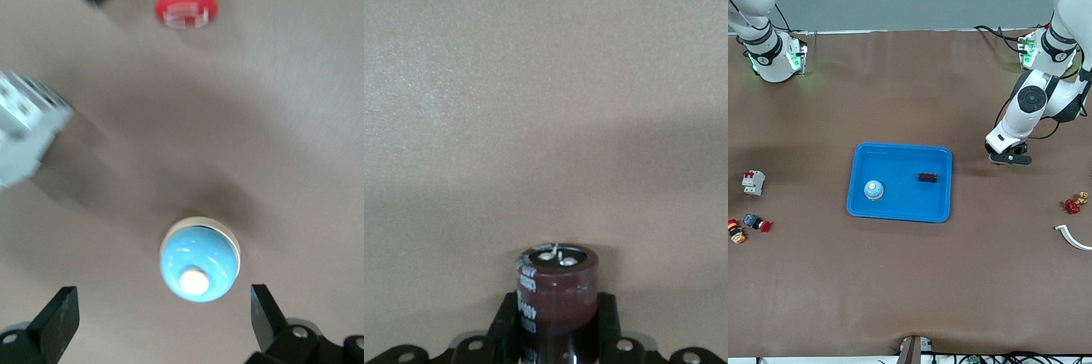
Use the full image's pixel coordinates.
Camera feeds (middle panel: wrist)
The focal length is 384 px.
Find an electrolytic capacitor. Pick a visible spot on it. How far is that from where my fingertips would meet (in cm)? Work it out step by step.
Where the fingertips would meet: pixel (559, 329), depth: about 16.4 cm
Electrolytic capacitor: pixel (557, 289), depth: about 12.7 cm
Forward = object depth - fingertip depth = 12.7 - 16.4 = -3.7 cm
Right of the fingertips: about 0.2 cm
Down from the fingertips: about -2.7 cm
Straight-line distance = sqrt(forward^2 + right^2 + down^2) = sqrt((-3.7)^2 + 0.2^2 + (-2.7)^2) = 4.6 cm
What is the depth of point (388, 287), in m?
0.160
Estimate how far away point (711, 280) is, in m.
0.156
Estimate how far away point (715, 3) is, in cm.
13.9
